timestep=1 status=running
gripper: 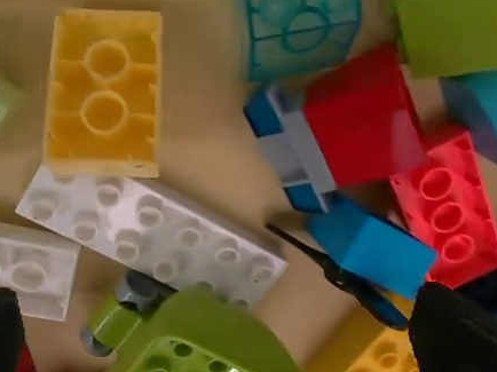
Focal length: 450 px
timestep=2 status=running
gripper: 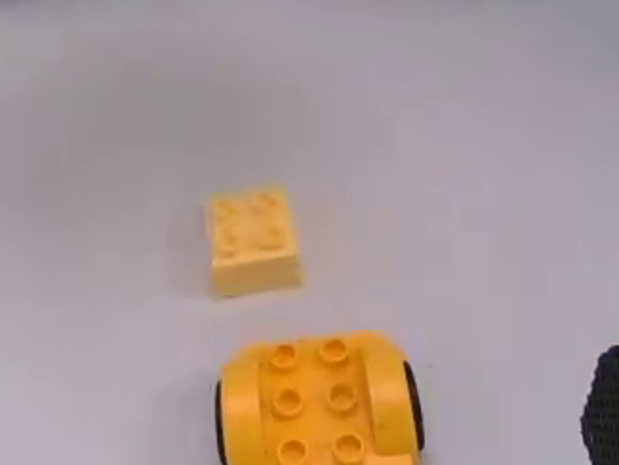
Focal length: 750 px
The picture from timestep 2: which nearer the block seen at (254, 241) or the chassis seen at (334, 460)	the chassis
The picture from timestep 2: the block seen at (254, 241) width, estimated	3.4 cm
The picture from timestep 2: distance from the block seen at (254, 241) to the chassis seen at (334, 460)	9.1 cm
